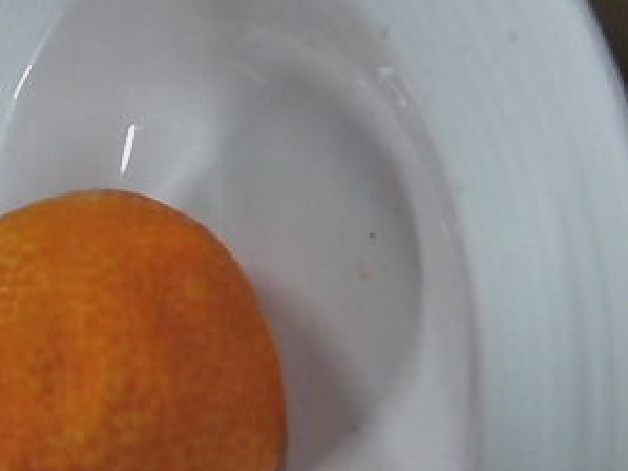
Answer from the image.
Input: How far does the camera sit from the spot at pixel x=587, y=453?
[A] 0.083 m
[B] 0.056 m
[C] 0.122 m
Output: C
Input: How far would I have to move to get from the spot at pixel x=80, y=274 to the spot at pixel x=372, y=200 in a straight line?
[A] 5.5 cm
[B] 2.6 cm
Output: A
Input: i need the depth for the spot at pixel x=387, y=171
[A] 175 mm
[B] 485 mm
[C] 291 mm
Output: A
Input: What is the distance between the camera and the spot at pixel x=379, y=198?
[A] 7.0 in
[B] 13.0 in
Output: A
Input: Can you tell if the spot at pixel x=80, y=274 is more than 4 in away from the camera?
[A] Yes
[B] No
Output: A
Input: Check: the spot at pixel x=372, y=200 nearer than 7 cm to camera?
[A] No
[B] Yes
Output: A
